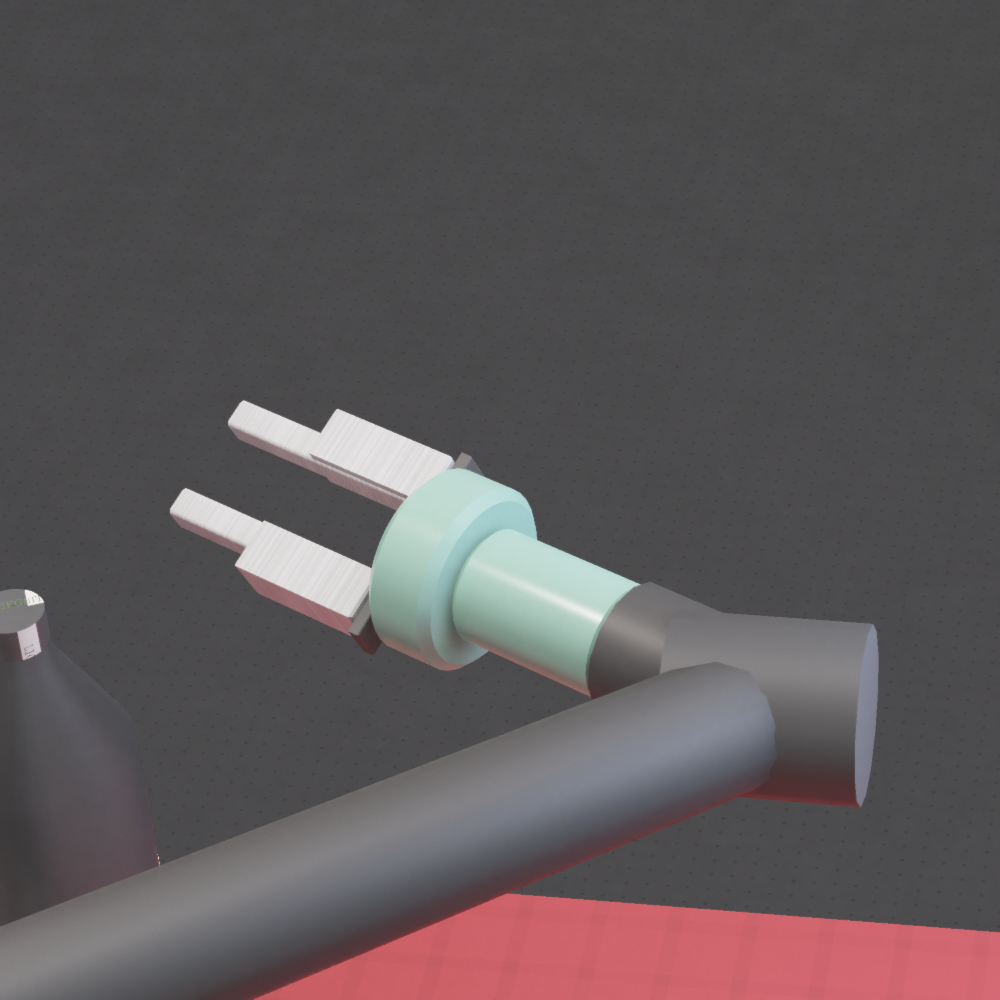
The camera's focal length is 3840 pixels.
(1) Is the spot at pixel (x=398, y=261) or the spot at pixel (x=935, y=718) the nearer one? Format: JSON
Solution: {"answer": "spot at pixel (x=935, y=718)"}
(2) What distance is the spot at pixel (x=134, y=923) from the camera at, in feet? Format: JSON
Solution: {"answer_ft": 4.4}
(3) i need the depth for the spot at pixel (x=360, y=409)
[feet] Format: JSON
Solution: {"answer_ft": 12.2}
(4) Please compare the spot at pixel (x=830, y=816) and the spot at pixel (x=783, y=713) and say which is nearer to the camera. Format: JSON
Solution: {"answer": "spot at pixel (x=783, y=713)"}
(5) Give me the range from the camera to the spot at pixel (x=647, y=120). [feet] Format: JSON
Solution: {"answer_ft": 13.4}
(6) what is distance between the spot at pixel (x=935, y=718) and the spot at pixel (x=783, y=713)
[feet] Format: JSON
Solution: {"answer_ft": 5.9}
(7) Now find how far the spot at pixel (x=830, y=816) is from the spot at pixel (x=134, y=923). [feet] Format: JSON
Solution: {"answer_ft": 6.3}
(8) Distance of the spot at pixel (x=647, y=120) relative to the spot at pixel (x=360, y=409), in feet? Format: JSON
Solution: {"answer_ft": 1.9}
